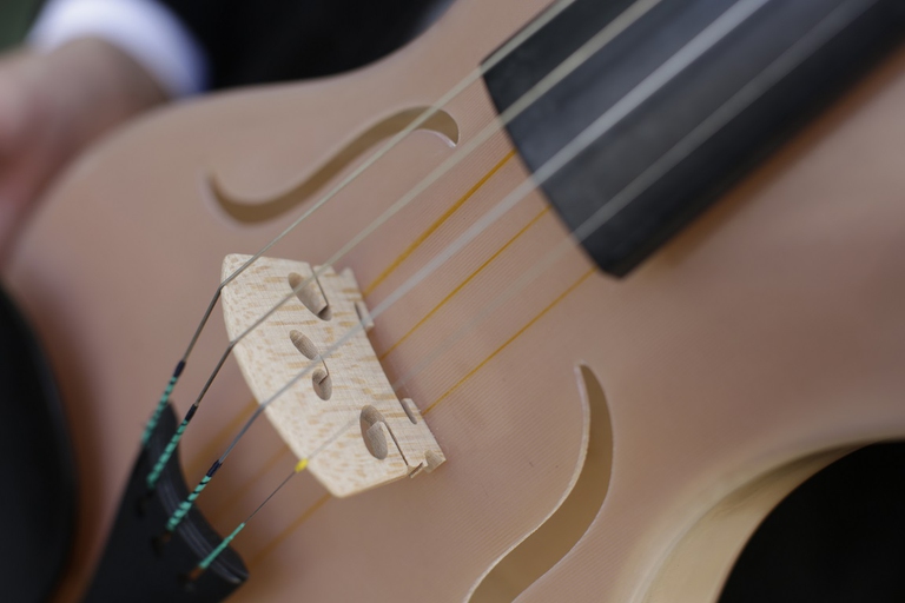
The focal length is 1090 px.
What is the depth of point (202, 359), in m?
0.208
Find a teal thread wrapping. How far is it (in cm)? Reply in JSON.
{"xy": [165, 456], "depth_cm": 19.2}
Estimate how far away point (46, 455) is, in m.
0.230
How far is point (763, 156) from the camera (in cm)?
15.9
